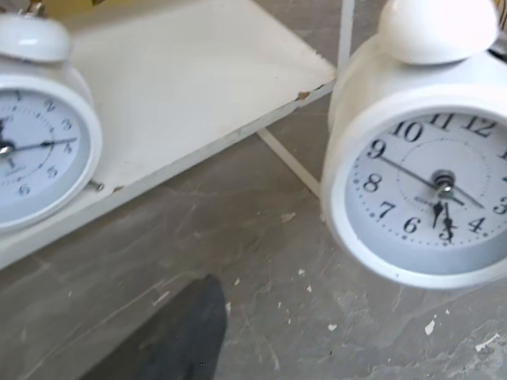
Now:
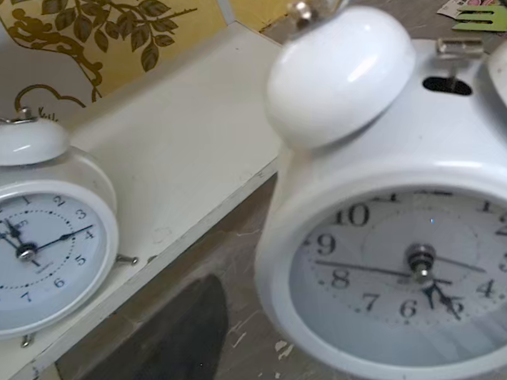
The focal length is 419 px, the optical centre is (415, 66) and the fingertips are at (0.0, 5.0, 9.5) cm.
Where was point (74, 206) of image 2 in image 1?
[62, 115]
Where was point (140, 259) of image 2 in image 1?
[106, 186]
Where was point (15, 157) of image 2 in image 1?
[20, 49]
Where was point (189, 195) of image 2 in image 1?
[163, 135]
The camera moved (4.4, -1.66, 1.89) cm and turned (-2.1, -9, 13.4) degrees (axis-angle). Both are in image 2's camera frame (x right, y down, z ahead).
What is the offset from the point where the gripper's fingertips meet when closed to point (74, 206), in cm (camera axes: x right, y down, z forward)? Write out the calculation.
In image 1: (62, 115)
Lens distortion: small
Corrected for the turn = (62, 115) rotated by (2.1, 9, -13.4) degrees = (180, 160)
Parallax in x = 180 - 74 = 106 px
Pixels from centre = 180 - 415 = -235 px
Depth = (focal length · move right - pixels from centre · move ahead) / parallax = (419 · 4.4 - (-235) · 1.89) / 106 = (1843.6 - (-444.15)) / 106 = 2287.75 / 106 = 21.6 cm
Right of the camera ≈ -17.7 cm
Down from the camera ≈ 6.8 cm
From the fingertips = (right, down, depth) - fingertips = (-17.7, 6.8, 21.6) - (0.0, 5.0, 9.5) = (-17.7, 1.8, 12.1) cm
Would closing now pinch that exact spot? no
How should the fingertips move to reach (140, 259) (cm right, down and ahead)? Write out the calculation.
In image 1: (106, 186)
Lens distortion: small
Corrected for the turn = (106, 186) rotated by (2.1, 9, -13.4) degrees = (230, 214)
Parallax in x = 230 - 140 = 90 px
Pixels from centre = 230 - 415 = -185 px
Depth = (focal length · move right - pixels from centre · move ahead) / parallax = (419 · 4.4 - (-185) · 1.89) / 90 = (1843.6 - (-349.65)) / 90 = 2193.25 / 90 = 24.4 cm
Right of the camera ≈ -16.0 cm
Down from the camera ≈ 10.5 cm
From the fingertips = (right, down, depth) - fingertips = (-16.0, 10.5, 24.4) - (0.0, 5.0, 9.5) = (-16.0, 5.5, 14.9) cm
Would closing now pinch that exact spot? no
